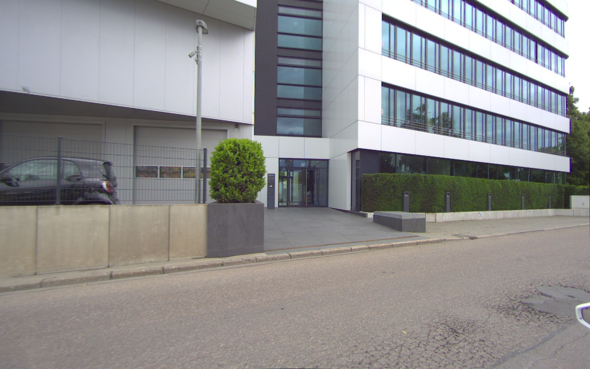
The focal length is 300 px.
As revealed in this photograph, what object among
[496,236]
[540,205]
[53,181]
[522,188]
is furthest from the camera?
[540,205]

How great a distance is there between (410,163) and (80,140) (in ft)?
139

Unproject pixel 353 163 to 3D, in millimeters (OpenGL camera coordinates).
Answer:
(3120, 1216, -16722)

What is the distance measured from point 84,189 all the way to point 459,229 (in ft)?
40.1

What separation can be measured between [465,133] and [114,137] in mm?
20732

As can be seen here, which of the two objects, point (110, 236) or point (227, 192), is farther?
point (227, 192)

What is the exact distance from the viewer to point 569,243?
29.9 feet

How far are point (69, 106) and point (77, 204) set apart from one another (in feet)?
33.7

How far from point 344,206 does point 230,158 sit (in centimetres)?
1106

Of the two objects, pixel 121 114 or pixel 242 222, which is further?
pixel 121 114

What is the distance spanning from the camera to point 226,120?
1381cm

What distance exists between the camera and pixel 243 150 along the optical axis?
22.4 feet

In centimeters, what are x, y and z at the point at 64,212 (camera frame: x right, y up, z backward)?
(-389, -42, -507)

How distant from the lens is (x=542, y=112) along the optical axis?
26.3 m

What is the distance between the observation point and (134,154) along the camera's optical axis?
13.4m

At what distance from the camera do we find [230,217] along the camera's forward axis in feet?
21.1

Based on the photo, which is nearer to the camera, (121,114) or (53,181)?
(53,181)

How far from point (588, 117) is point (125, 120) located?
213 ft

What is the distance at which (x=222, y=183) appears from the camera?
21.8 ft

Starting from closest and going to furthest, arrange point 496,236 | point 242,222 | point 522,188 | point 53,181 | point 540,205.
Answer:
point 53,181
point 242,222
point 496,236
point 522,188
point 540,205

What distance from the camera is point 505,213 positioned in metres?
18.5

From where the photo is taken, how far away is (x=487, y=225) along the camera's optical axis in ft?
43.7

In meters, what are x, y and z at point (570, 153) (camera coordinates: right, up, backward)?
(33.65, 3.96, -37.27)
